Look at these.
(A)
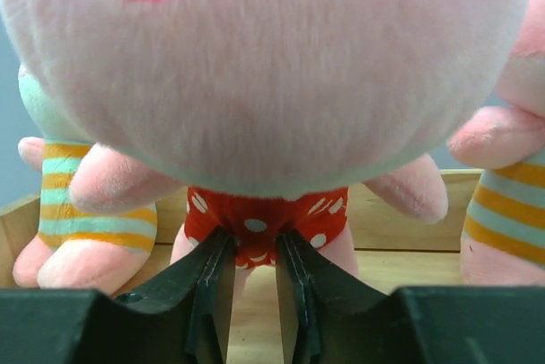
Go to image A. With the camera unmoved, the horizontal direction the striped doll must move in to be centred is left.
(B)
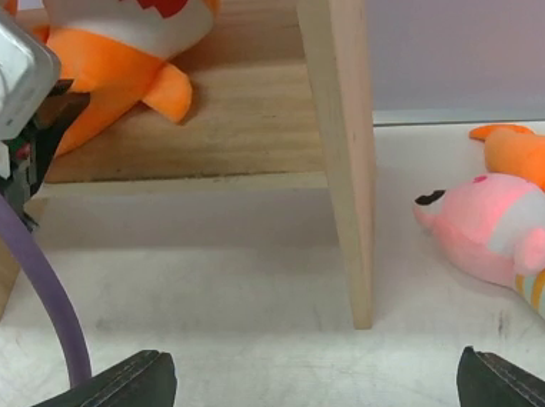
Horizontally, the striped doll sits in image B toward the right.
